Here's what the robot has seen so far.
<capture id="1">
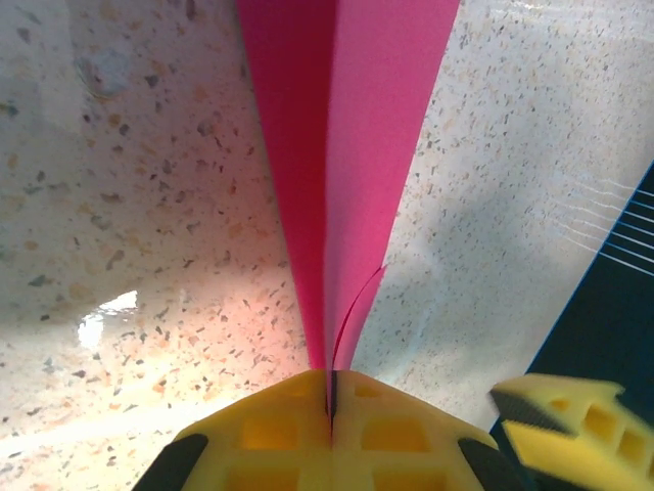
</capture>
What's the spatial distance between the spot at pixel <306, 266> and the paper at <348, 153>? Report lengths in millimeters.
36 mm
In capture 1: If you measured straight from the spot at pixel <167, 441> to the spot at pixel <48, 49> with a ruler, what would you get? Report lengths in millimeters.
108 mm
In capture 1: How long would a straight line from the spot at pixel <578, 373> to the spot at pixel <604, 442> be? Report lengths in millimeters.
590 mm
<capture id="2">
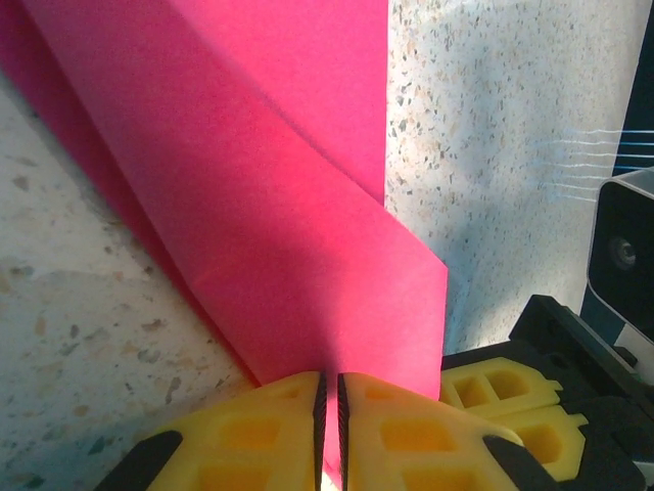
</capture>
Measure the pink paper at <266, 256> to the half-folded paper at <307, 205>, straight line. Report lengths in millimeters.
13 mm
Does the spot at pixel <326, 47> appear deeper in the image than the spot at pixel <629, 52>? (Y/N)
N
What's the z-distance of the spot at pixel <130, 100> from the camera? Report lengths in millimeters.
55 mm
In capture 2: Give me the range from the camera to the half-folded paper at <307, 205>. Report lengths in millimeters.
77 mm
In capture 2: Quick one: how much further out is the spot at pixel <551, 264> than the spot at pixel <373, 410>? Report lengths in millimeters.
258 mm
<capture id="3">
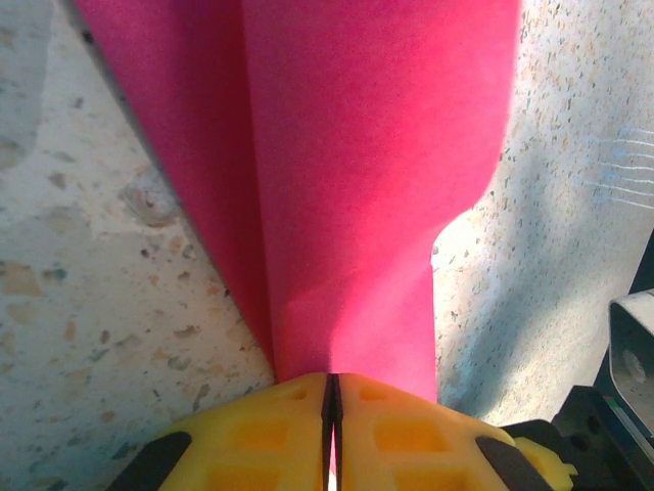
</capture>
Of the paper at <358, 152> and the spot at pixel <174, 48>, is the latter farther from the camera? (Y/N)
N
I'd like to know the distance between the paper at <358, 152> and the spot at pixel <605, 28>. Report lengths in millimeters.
157 mm
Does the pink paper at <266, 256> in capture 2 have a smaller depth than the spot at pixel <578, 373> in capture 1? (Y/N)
Y
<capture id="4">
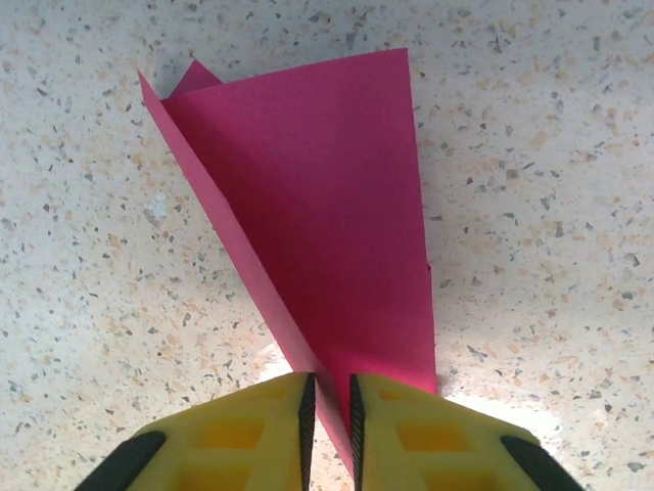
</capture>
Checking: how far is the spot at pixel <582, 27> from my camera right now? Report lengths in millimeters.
104 mm
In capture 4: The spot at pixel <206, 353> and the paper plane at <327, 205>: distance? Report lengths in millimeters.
66 mm
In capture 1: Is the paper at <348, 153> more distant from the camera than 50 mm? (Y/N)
Y
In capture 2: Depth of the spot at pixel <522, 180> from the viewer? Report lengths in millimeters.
220 mm
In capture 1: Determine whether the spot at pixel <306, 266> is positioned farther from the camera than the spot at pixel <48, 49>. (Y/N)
Y
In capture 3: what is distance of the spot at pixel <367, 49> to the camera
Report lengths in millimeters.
69 mm
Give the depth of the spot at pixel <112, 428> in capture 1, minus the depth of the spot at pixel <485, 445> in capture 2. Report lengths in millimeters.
43 mm
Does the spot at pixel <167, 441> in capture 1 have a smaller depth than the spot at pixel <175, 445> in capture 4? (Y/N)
N
